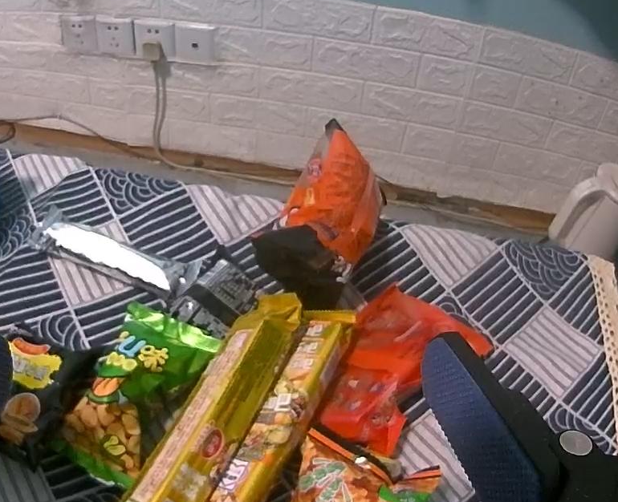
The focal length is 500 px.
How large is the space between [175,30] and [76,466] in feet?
2.587

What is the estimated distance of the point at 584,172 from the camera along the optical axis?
934mm

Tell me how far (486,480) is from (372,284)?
35.2 cm

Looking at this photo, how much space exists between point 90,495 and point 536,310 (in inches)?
15.89

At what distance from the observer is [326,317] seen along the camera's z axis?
372 millimetres

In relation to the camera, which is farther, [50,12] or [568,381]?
[50,12]

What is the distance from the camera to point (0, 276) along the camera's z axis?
361 mm

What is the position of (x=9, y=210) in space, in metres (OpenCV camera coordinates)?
(-0.298, -0.036, 0.431)

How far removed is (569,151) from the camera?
0.908 m

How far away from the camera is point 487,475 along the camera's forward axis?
0.277 feet

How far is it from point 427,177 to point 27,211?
0.798 m

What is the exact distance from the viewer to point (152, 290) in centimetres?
39.3

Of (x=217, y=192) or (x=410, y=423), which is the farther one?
(x=217, y=192)

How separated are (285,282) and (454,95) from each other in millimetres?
639

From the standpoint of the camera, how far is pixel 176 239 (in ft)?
1.431

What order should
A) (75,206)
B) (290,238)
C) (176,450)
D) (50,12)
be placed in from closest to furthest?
1. (176,450)
2. (290,238)
3. (75,206)
4. (50,12)

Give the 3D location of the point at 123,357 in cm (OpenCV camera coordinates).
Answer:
(-11.8, 7.1, 30.2)

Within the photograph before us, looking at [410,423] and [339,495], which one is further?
[410,423]

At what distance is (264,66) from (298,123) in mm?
138

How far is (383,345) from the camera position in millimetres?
369

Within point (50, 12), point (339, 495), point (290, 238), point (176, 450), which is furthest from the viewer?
point (50, 12)

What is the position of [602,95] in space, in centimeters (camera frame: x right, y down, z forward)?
(58.1, -27.4, 80.5)

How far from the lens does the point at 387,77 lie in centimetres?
86.0
